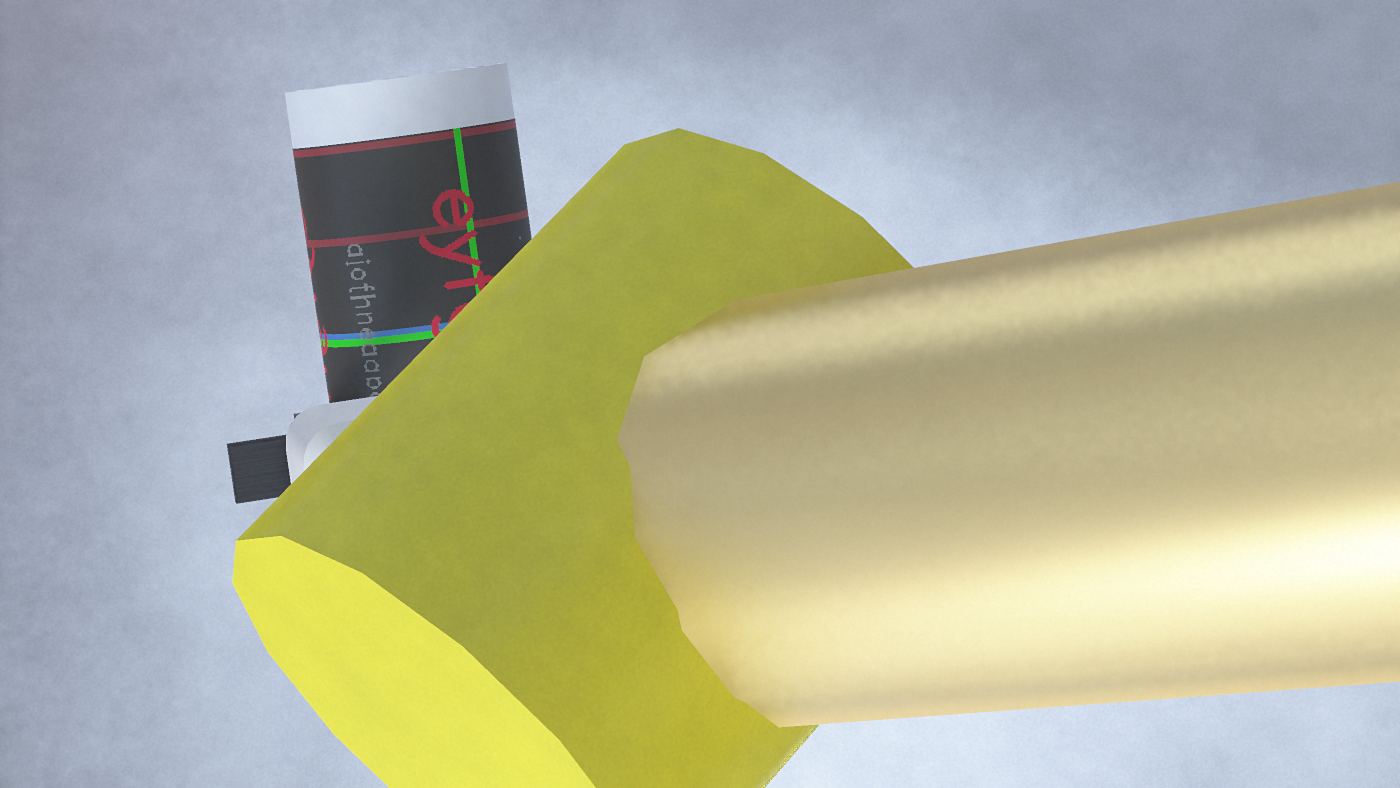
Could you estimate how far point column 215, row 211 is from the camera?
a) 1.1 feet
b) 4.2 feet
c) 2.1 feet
b
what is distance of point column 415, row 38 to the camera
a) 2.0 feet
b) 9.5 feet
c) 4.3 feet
c
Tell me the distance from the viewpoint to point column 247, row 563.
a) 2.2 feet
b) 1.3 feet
a
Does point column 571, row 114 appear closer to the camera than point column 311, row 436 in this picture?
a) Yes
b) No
b
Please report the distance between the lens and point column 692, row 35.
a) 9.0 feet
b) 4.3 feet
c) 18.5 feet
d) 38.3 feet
b
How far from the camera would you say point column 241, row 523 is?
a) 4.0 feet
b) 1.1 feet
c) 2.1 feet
a
